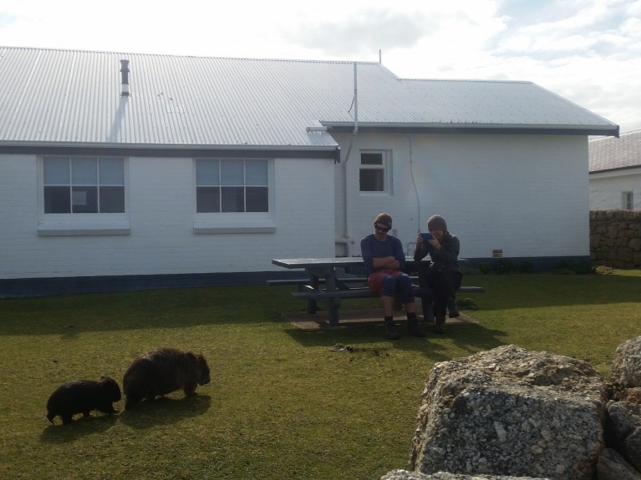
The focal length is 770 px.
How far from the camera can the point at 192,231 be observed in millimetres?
14440

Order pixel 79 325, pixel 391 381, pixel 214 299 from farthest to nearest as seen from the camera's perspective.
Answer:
pixel 214 299, pixel 79 325, pixel 391 381

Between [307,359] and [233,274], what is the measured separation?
694cm

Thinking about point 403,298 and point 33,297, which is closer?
point 403,298

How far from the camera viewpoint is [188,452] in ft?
16.2

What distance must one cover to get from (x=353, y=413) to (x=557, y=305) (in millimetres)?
7170

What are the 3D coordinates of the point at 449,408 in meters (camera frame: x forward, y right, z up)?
(3.94, 0.65, -0.85)

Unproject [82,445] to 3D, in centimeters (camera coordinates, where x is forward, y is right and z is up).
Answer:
(507, -158, -136)

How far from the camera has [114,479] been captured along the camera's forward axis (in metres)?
4.47

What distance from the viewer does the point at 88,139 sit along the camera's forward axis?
13.8 meters

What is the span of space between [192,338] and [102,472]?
4.64m

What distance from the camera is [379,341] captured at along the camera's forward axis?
9.02 metres

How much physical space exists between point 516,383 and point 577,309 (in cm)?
790

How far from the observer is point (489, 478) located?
327 centimetres

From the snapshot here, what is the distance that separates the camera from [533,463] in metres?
3.80

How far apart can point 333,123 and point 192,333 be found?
7.59 meters

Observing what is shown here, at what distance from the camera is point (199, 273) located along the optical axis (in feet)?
47.5

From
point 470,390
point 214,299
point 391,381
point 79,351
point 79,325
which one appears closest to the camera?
point 470,390

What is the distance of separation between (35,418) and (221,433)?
152 centimetres

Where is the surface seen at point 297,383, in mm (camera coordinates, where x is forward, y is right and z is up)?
(6826, -200, -1268)

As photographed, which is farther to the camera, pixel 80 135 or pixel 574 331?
pixel 80 135

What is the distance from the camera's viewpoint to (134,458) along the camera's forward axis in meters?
4.81

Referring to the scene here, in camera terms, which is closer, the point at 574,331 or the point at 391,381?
the point at 391,381
